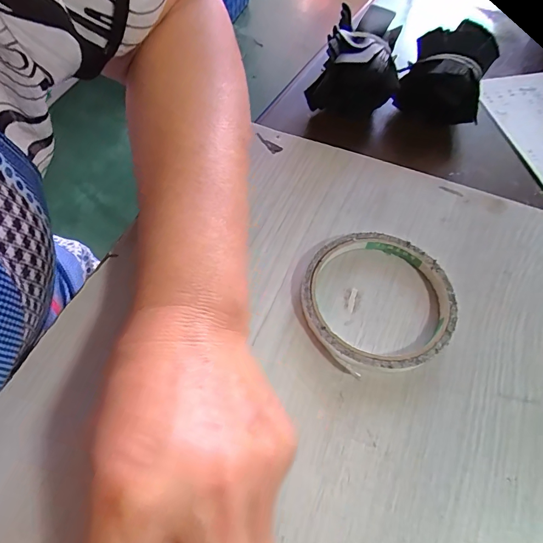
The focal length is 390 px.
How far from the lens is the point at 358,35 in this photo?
29.9 cm

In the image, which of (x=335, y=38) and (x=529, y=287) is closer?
(x=529, y=287)

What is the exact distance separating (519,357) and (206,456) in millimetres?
187

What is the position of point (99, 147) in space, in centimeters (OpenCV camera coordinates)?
(-59.1, -42.7, 132.5)

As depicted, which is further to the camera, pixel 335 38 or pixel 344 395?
pixel 335 38

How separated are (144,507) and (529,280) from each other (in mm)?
249

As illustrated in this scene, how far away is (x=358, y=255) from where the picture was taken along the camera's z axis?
250 millimetres

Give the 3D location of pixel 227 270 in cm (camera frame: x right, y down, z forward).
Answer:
(-2.2, -0.1, 19.3)

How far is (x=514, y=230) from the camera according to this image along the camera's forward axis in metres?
0.262

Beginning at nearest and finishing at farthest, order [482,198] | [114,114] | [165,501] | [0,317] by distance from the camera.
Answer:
[165,501] < [0,317] < [482,198] < [114,114]

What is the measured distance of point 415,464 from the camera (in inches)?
7.49

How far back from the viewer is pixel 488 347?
220 millimetres

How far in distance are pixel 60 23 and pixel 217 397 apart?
177 millimetres

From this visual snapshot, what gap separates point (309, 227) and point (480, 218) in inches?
4.77

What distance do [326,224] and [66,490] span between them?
20.6cm

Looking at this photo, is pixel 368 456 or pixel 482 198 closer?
pixel 368 456

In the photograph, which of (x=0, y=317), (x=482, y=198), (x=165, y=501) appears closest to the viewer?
(x=165, y=501)

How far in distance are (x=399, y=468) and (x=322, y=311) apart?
0.291 feet

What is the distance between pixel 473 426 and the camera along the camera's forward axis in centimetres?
20.0

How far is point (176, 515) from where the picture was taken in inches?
4.71

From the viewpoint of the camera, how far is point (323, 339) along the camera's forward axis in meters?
0.216

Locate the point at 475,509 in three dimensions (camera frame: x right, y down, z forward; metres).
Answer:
(0.096, 0.112, 0.181)

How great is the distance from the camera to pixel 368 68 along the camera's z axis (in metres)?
0.282
